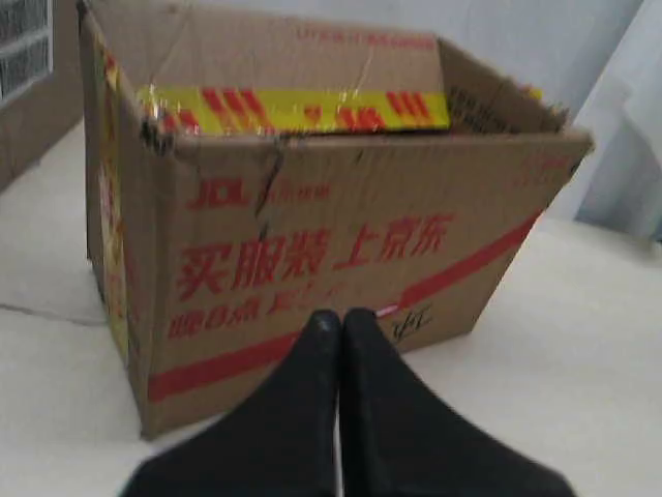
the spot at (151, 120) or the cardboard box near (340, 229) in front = The spot at (151, 120)
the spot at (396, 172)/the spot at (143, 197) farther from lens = The spot at (396, 172)
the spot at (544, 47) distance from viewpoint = 0.616 m
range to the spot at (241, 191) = 0.227 m
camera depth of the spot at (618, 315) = 0.575 m
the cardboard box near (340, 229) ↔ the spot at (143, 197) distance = 0.104 m
